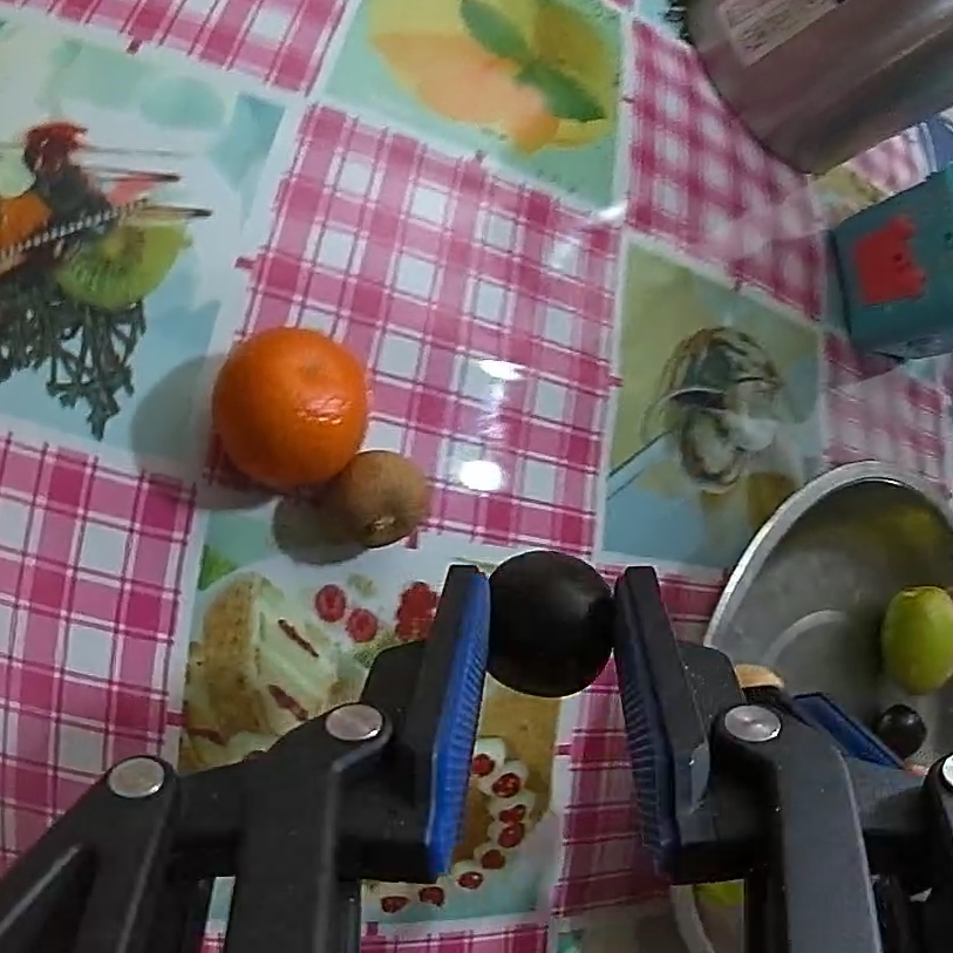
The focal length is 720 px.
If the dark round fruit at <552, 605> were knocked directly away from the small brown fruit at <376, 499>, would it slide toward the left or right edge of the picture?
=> right
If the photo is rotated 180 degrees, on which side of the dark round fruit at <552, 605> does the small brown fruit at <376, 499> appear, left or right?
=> right
